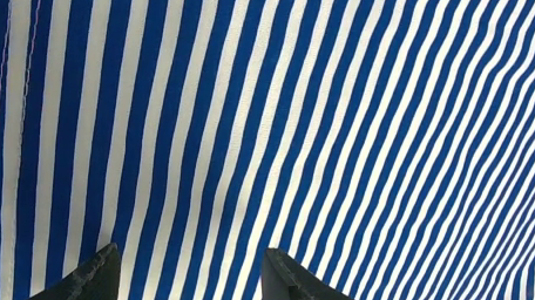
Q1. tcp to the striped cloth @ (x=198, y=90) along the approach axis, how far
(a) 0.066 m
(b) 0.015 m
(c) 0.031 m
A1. (c)

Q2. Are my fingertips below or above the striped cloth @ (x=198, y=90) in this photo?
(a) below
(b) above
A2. (a)

